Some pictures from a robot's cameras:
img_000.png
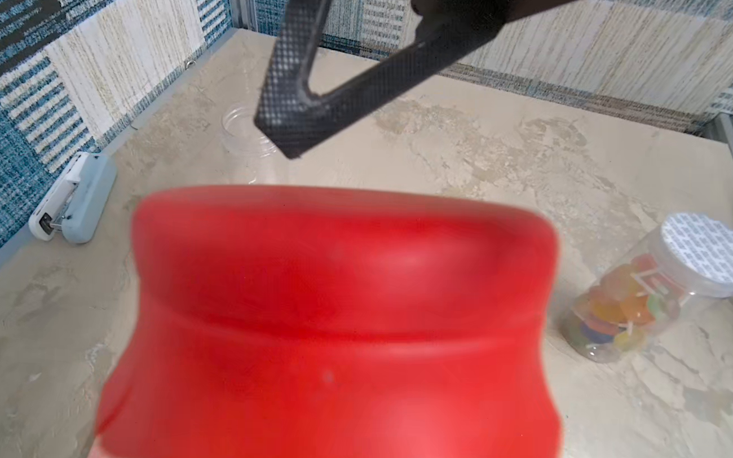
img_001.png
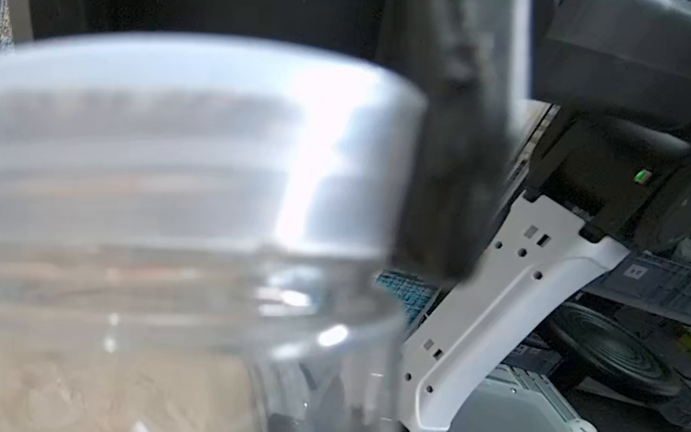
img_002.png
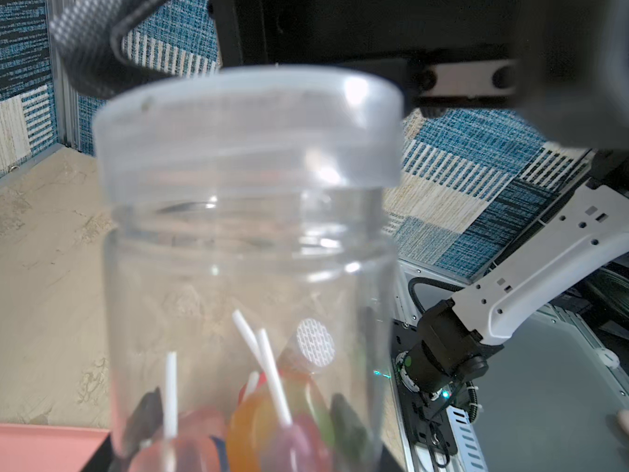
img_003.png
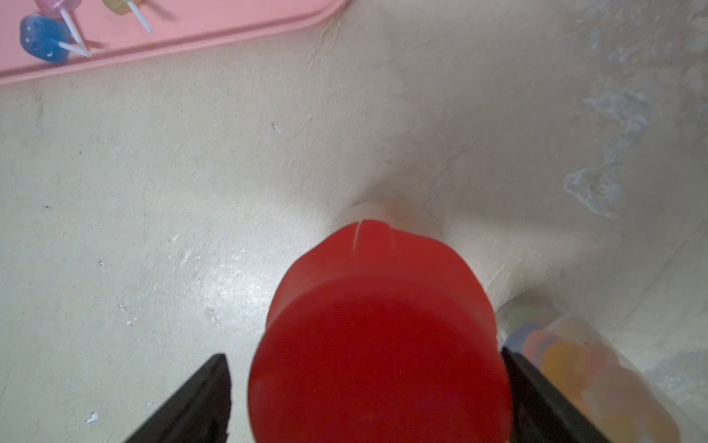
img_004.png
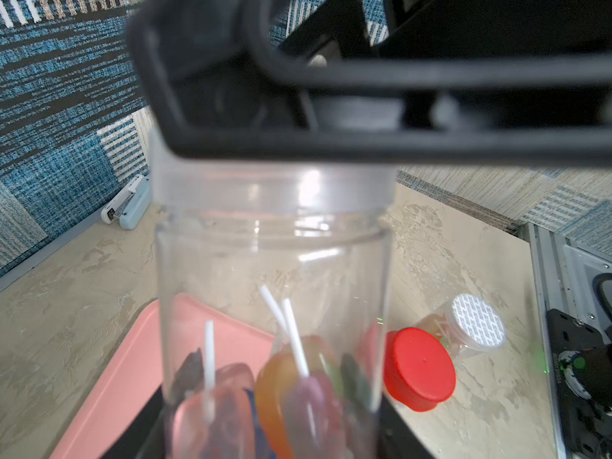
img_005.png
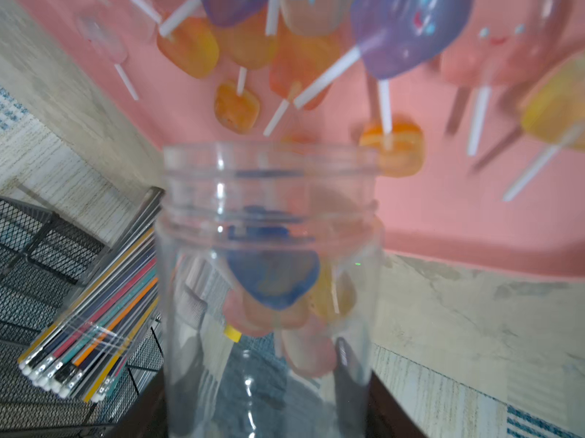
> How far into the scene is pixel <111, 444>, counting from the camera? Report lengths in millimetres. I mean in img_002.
56 millimeters
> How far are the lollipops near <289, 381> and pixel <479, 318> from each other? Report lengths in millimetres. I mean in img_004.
309 millimeters
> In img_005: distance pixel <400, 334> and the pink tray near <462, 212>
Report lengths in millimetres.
271 millimeters
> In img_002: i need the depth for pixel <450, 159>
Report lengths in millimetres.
664 millimeters
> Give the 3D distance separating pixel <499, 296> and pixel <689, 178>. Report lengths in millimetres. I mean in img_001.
112 millimeters
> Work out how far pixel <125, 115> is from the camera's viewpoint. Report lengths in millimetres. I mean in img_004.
406 millimeters
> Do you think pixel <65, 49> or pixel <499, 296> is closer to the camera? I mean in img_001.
pixel <65, 49>
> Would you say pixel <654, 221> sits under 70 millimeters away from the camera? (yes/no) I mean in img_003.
no
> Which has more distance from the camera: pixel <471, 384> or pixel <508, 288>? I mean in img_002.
pixel <471, 384>
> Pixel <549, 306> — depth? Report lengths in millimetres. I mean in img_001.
421 millimeters
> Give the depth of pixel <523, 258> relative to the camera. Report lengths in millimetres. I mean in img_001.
419 millimeters
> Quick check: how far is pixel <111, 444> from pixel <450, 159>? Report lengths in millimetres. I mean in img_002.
695 millimeters
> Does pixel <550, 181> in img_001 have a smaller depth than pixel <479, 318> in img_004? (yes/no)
no
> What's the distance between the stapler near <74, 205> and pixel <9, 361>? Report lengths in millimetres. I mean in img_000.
142 millimeters
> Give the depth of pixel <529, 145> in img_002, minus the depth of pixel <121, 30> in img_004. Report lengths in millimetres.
313 millimeters
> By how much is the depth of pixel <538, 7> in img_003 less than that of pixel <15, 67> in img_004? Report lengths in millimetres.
103 millimeters
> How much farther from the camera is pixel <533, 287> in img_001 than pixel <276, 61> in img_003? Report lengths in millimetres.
245 millimeters
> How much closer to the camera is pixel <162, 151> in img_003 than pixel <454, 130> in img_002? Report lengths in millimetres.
448 millimeters
